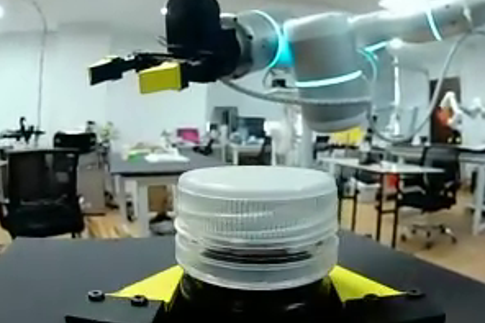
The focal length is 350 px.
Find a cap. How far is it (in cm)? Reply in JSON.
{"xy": [256, 227], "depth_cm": 8.1}
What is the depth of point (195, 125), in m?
4.734
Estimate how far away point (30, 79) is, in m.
3.937
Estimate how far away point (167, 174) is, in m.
1.799
